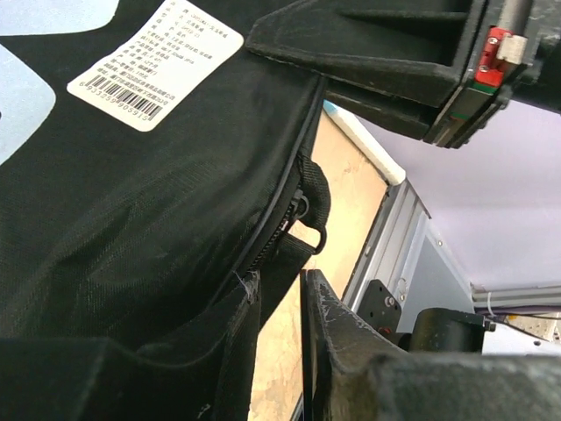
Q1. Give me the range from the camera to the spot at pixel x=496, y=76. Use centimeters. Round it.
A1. I'd estimate 11 centimeters.

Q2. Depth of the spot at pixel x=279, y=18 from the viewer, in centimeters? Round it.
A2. Estimated at 15 centimeters.

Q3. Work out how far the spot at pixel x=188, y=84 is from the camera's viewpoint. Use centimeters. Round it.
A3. I'd say 15 centimeters.

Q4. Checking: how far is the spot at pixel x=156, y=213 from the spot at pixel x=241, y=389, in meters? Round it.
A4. It's about 0.07 meters.

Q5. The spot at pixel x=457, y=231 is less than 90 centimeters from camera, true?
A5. Yes

